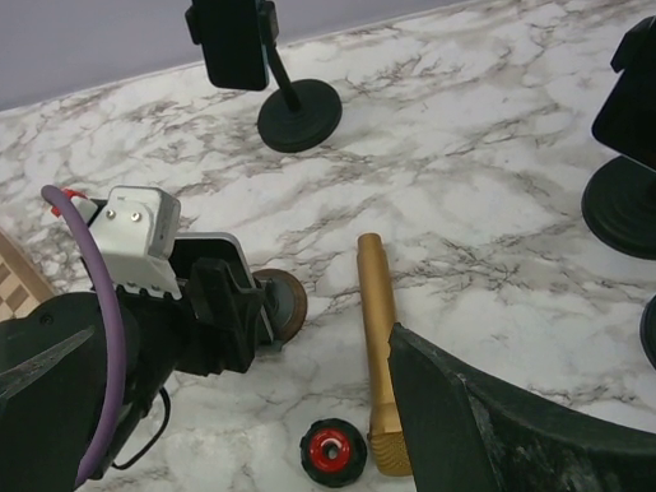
**Question:** If the gold cylinder seen at x=386, y=439 were moved halfway toward the phone seen at x=223, y=17, would it then be right of the phone seen at x=223, y=17 in the camera's view?
**Answer:** yes

**Question:** If a tool sits on the left side of the gold cylinder seen at x=386, y=439 in the camera's view and pushes it sideways, will the gold cylinder seen at x=386, y=439 move away from the gripper?
**Answer:** yes

**Question:** Which vertical rule-of-thirds line is the phone seen at x=223, y=17 nearer to: left or right?
**Answer:** left

